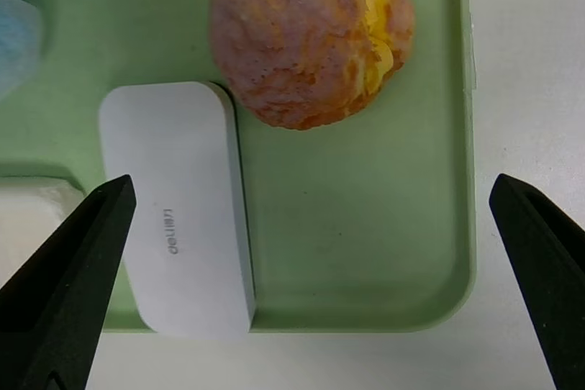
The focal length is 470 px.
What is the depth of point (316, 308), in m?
0.246
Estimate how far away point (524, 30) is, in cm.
18.5
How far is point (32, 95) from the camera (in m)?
0.244
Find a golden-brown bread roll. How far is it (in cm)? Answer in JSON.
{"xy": [310, 6], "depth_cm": 14.5}
